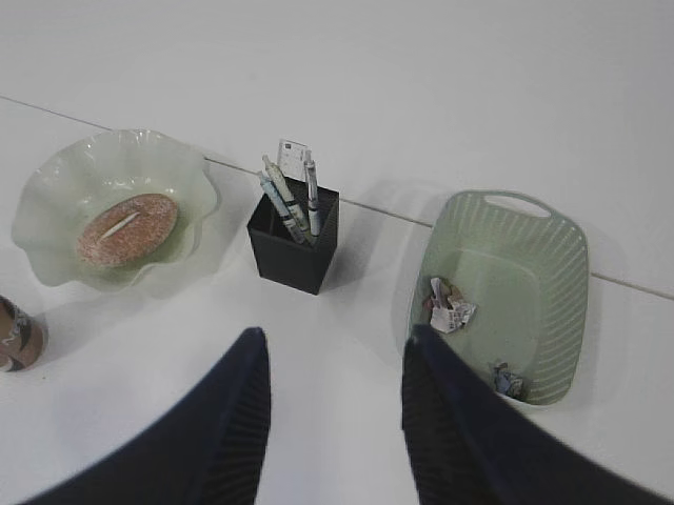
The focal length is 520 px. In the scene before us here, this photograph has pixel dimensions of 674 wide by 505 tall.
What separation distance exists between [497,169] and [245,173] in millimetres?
328

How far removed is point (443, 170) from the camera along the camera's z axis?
675mm

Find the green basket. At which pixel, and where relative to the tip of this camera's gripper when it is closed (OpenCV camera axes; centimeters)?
(548, 264), offset (23.0, 1.1, 44.7)

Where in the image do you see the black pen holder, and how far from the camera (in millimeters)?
(293, 244), 496 millimeters

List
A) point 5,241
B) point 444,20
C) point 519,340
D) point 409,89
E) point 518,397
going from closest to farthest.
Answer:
point 518,397 < point 519,340 < point 5,241 < point 409,89 < point 444,20

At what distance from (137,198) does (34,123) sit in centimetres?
26.5

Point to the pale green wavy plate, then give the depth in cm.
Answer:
(64, 179), 61.8 cm

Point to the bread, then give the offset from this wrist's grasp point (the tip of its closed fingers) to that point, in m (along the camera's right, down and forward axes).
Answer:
[127,229], offset (-0.226, -0.027, 0.438)

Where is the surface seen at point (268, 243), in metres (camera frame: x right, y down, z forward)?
(-0.071, 0.012, 0.513)

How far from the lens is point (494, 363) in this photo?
1.768ft

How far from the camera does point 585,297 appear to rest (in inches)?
19.16

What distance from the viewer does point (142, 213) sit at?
1.862 ft

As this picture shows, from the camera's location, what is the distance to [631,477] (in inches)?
19.16

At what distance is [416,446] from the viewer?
107 millimetres

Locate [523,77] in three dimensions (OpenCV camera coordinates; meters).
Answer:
(0.271, -0.227, 0.763)

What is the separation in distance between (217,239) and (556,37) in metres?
0.60

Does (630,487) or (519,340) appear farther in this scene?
(519,340)

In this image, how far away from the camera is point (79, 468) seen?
1.609 ft

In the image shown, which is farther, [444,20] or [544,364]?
[444,20]

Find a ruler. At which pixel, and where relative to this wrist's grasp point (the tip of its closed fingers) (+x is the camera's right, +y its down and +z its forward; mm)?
[291, 160], offset (-47, -98, 402)

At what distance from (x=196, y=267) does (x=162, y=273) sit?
0.04 m

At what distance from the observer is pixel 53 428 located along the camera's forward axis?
509mm
